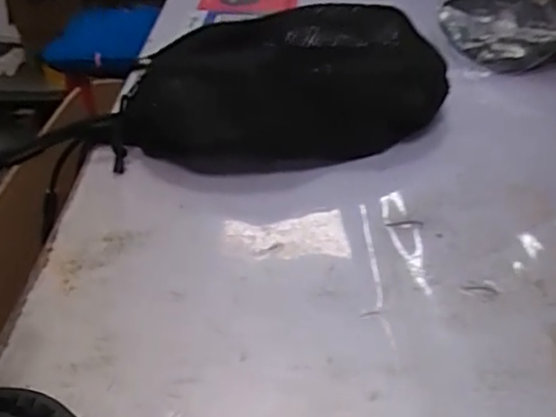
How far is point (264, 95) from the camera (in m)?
0.454
